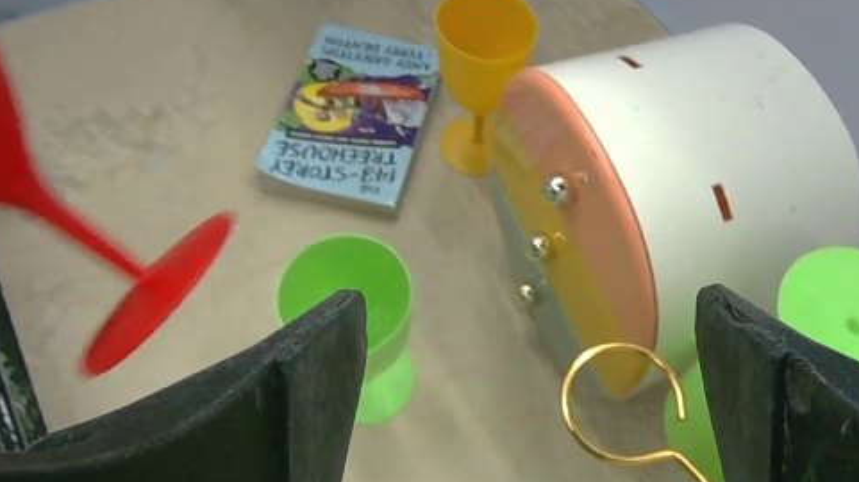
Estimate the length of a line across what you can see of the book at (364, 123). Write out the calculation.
Real size ≈ 13.5 cm
Edge pixels: (285, 99), (418, 140)
Size in pixels = sqrt((418 - 285)^2 + (140 - 99)^2) = 139 px
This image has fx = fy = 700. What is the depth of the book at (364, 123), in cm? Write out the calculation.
Distance = focal length * real size / size in pixels = 700 * 13.5 / 139 = 68.0 cm
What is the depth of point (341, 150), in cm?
65.9
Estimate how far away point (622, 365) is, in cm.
45.3
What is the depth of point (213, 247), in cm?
25.3
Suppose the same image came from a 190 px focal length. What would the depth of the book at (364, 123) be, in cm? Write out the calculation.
Distance = focal length * real size / size in pixels = 190 * 13.5 / 139 = 18.5 cm
